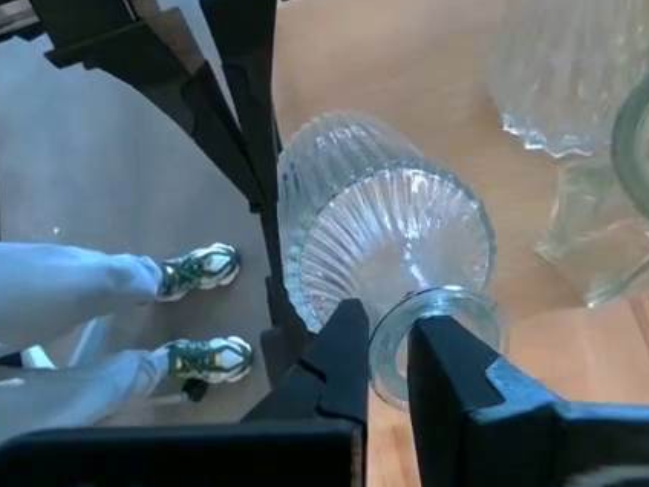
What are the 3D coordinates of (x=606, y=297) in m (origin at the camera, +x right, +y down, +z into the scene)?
(0.117, 0.023, 0.202)

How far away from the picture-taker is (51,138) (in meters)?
1.76

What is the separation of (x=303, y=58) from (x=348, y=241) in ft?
0.59

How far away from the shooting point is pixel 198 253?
54.44 inches

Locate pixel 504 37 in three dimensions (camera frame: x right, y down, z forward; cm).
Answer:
(8.5, -9.8, 23.1)

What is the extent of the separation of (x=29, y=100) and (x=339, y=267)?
2.09 metres

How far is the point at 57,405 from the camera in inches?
38.34

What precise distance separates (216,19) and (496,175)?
5.65 inches

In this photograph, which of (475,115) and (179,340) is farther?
(179,340)

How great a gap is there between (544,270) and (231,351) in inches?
46.08

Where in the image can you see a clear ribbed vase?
(388,236)

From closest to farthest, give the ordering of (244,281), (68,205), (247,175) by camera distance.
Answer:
(247,175) → (244,281) → (68,205)

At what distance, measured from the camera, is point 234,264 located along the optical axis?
1.36 metres

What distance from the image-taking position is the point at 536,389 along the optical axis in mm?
65

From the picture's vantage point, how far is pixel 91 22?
134 mm

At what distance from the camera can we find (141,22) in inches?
5.25

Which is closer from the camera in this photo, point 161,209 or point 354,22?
point 354,22

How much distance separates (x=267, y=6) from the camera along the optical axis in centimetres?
13.6
